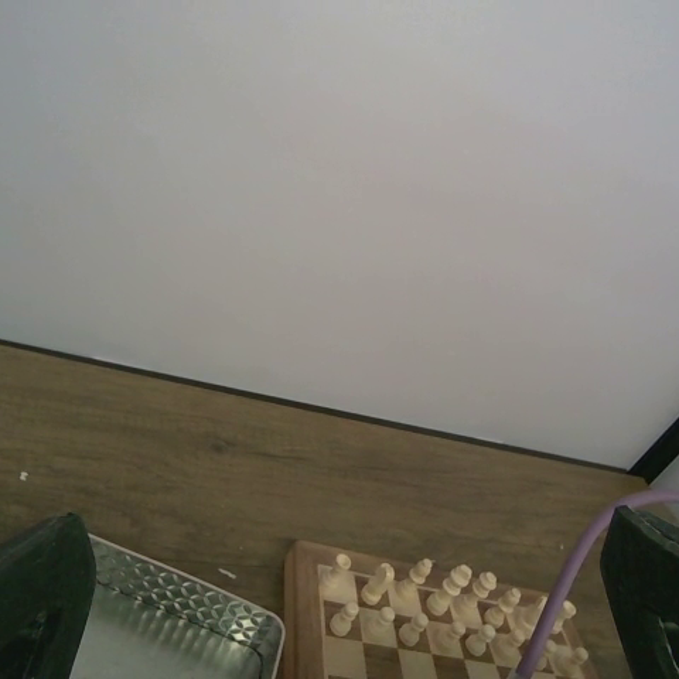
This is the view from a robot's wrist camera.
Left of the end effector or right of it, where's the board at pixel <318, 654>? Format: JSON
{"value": "left"}
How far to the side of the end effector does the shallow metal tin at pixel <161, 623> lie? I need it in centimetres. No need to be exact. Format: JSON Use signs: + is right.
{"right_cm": -13}
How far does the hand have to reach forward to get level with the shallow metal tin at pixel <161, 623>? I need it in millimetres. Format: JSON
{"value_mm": 199}
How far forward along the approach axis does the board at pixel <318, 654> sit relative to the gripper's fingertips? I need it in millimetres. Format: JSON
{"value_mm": 195}
